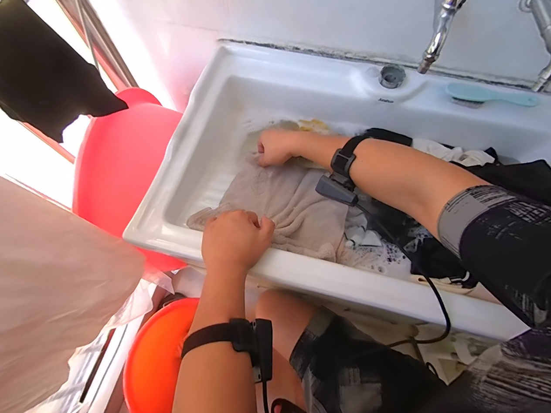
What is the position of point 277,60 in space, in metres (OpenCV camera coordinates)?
(0.004, -0.332, 0.570)

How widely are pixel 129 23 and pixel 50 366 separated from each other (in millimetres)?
818

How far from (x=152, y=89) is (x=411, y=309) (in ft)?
3.05

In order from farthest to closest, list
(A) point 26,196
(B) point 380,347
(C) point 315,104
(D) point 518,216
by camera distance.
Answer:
(C) point 315,104 > (B) point 380,347 > (A) point 26,196 > (D) point 518,216

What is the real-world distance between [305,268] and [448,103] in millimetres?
466

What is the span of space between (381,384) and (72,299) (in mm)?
542

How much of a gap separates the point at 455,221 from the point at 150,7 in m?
0.91

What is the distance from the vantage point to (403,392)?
0.41 m

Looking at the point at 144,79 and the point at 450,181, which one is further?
the point at 144,79

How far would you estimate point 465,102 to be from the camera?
524mm

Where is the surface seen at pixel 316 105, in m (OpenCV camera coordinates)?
(0.098, -0.240, 0.592)

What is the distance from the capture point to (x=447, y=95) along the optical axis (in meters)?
0.53

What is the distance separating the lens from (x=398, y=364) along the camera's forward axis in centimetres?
43.6

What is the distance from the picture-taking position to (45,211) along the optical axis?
1.237 feet

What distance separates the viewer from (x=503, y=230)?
240mm

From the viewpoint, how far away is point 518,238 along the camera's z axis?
23.1cm

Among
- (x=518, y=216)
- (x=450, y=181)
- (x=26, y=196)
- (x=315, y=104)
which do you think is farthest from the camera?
(x=315, y=104)

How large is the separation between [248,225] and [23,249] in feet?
1.00

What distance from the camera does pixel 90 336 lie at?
1.525 feet

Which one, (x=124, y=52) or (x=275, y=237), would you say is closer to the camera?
(x=275, y=237)

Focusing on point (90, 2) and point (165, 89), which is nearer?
point (90, 2)

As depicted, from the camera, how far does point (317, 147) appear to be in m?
0.44

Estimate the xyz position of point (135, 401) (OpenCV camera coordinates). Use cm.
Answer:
(-36.4, 50.5, 64.9)
